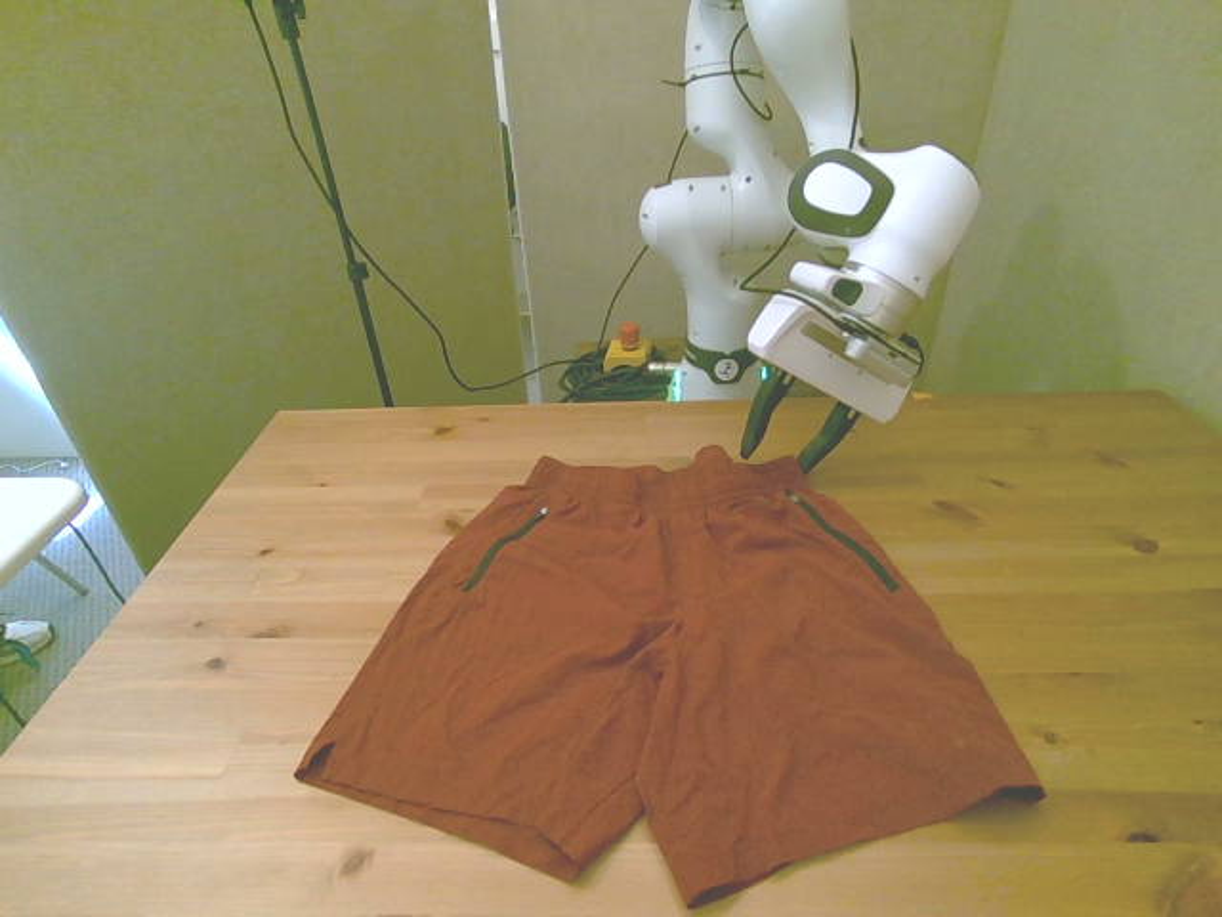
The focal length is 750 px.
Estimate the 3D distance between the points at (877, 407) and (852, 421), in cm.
2.9
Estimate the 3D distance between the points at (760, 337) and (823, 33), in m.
0.345
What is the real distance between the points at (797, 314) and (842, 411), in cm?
14.1
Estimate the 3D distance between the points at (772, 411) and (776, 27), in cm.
40.9
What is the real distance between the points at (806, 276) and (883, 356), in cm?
12.8
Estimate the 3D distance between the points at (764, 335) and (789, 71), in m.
0.329
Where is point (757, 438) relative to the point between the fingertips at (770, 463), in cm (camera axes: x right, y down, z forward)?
-2.1, -2.6, -3.3
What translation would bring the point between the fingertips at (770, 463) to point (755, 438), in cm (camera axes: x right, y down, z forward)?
-2.3, -2.6, -3.4
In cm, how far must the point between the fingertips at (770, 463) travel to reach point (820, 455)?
5.5
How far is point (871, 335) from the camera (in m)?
0.749
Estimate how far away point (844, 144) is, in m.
0.858
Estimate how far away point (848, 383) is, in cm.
77.9
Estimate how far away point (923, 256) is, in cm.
71.8
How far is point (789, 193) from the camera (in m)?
0.773
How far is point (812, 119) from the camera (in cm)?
86.9
